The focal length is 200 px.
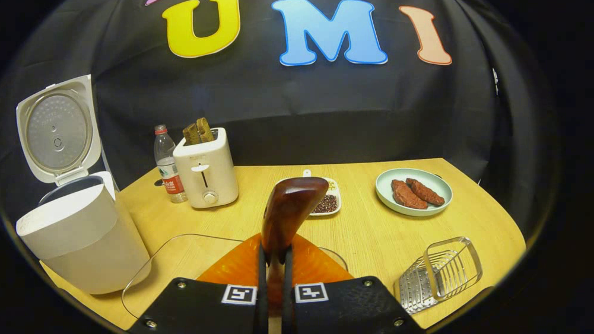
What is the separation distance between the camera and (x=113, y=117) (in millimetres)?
539

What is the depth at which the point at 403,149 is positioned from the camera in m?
0.58

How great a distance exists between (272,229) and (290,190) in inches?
1.15

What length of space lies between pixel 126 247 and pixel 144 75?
28.16 inches

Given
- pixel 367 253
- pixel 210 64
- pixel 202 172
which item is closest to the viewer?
pixel 367 253

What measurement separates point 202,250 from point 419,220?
0.42 m

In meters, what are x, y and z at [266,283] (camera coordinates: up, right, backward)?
(-0.064, -0.012, -0.075)

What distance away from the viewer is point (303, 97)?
534 millimetres

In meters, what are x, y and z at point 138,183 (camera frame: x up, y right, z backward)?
(-0.082, -0.556, -0.504)

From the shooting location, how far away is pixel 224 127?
1.893 ft

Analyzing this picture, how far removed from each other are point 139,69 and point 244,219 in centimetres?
76.0

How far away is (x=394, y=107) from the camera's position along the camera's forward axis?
527mm

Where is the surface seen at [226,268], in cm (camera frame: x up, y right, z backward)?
(-6.3, -3.5, -8.4)

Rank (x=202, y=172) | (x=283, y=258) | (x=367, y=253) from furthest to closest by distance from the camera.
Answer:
(x=202, y=172) > (x=367, y=253) > (x=283, y=258)

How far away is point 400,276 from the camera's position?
0.21 m

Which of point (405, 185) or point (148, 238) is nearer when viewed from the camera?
point (148, 238)

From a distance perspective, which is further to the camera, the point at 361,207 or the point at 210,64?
the point at 210,64

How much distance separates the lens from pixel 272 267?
0.10 metres

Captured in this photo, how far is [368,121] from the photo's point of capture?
55.2 centimetres

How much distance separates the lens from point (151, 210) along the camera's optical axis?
0.38 meters

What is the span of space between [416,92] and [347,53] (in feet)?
0.89

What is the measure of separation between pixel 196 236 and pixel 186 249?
42 mm
